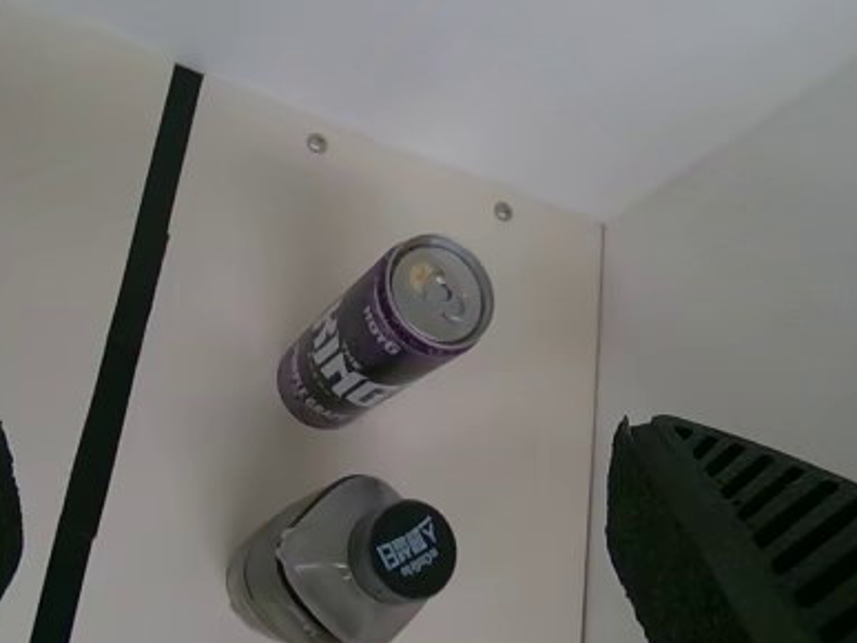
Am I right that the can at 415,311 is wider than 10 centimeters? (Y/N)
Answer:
N
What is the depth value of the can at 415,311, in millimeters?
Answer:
381 millimeters
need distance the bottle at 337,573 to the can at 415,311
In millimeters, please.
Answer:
117 millimeters
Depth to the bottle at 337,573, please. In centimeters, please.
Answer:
35.0 centimeters
